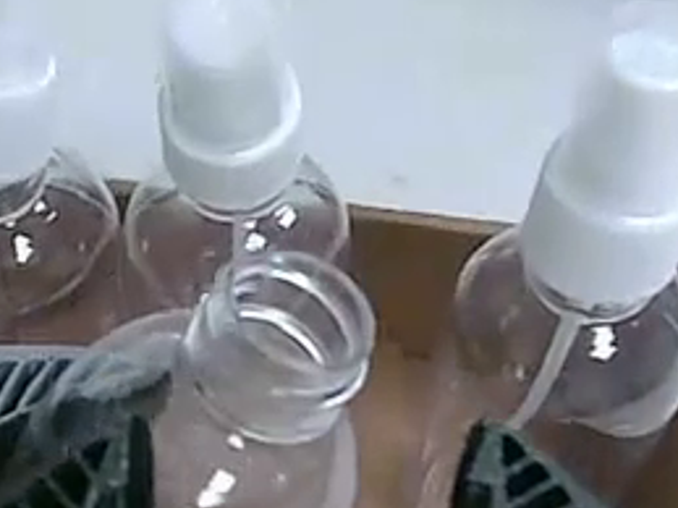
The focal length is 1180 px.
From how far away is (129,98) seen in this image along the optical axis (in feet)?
1.151

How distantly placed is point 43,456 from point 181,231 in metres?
0.046

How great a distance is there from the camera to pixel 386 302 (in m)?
0.276

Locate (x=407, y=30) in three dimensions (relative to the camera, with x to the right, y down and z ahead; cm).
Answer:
(2.1, -7.0, 37.6)

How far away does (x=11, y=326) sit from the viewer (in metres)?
0.212

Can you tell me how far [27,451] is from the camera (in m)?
0.155

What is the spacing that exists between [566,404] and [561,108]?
17.5 centimetres

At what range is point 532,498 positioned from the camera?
0.118m

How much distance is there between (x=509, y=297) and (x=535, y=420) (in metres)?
0.023

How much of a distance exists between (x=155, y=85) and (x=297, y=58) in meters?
0.045

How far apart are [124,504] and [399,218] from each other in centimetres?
13.9

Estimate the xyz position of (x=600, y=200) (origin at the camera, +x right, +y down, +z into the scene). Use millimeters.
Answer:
(36, -7, 167)

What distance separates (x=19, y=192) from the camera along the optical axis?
194 millimetres

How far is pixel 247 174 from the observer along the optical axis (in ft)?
0.557

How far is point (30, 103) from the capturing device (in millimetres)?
178

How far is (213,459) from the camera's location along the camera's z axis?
15.8 centimetres

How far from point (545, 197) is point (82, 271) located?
0.084m

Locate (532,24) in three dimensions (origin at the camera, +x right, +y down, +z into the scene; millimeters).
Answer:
(60, -71, 380)
